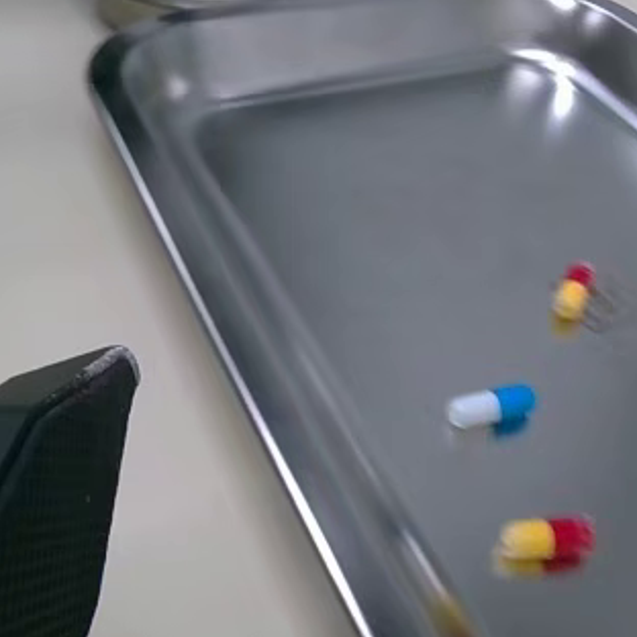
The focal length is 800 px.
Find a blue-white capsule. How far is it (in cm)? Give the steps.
Location: (499, 405)
Endpoints: (447, 413), (534, 400)
Span in pixels = sqrt((534 - 447)^2 + (413 - 400)^2) = 88 px
Real span: about 2.1 cm
Depth = focal length * real span / span in pixels = 800 * 2.1 / 88 = 19.1 cm
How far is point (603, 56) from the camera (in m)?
0.300
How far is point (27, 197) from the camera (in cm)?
22.7
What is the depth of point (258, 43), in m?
0.277
